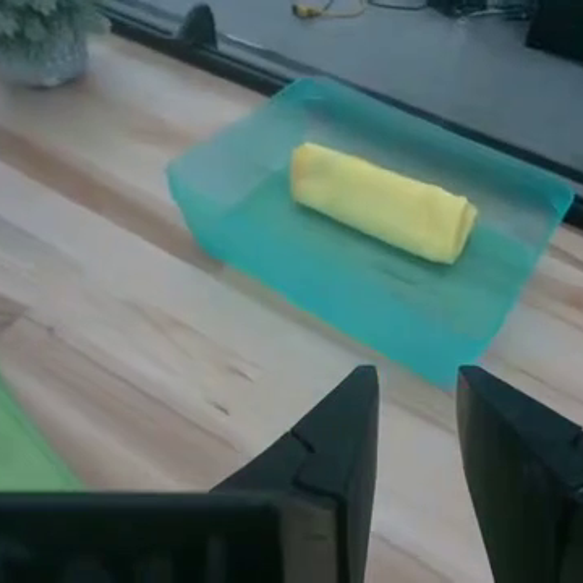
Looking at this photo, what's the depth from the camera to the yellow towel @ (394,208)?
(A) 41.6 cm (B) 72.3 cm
A
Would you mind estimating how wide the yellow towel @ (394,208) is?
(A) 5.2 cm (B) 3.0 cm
A
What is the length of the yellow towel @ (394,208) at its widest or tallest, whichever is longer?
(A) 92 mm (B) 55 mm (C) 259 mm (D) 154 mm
D
